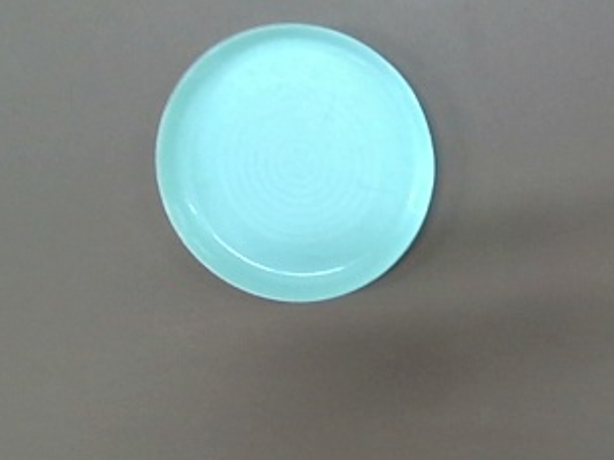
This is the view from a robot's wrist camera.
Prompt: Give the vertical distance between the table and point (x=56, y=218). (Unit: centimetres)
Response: 0.0 cm

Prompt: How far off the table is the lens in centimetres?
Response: 51.5 cm

